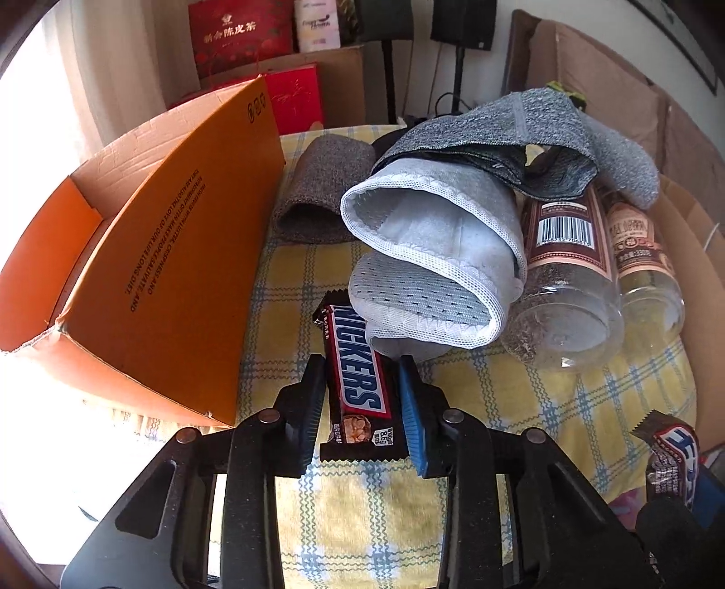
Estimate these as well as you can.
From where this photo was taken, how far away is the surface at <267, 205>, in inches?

That's 7.6 inches.

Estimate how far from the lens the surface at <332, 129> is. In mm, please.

Looks like 300 millimeters.

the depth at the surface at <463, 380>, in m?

I'd estimate 0.123 meters.

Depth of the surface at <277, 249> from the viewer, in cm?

Roughly 18.0 centimeters.

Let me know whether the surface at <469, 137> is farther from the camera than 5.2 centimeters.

Yes

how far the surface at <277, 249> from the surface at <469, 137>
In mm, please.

Around 135 millimeters, point to point.

